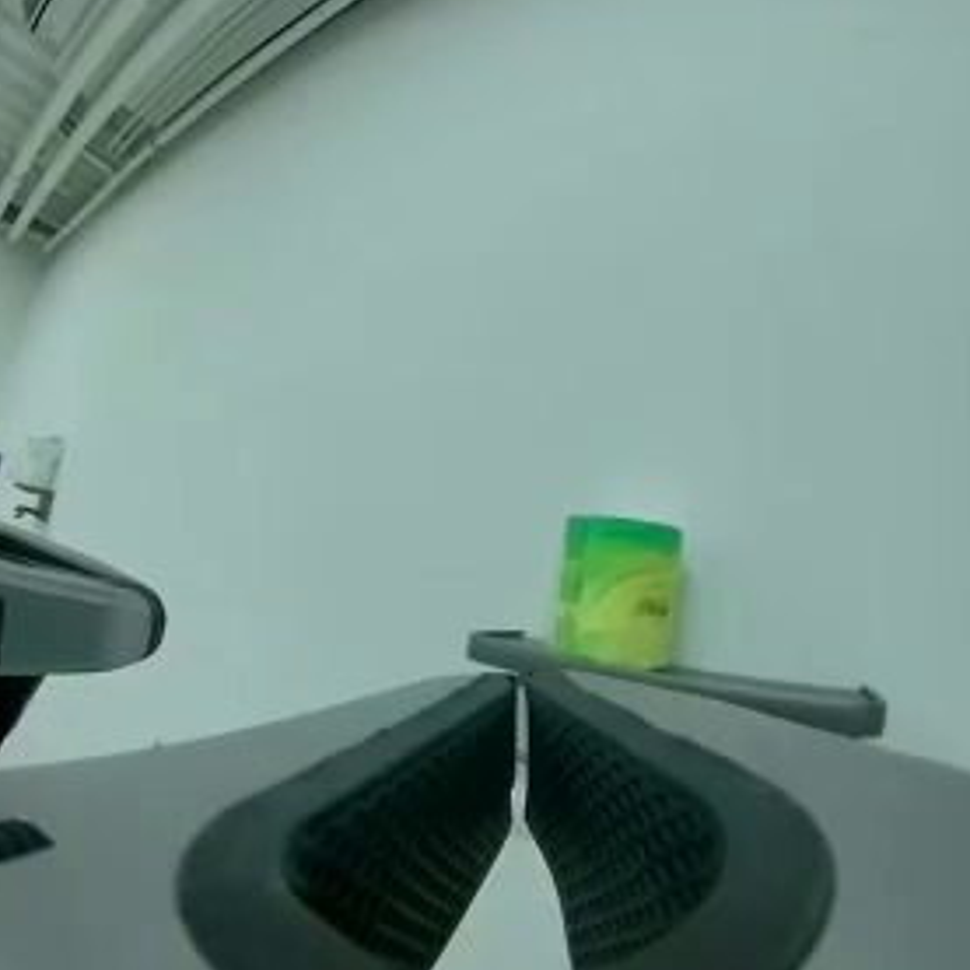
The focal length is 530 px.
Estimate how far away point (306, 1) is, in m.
1.312
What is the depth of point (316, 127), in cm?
110.3
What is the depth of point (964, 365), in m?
0.365
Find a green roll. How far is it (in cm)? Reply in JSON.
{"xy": [621, 565], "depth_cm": 36.4}
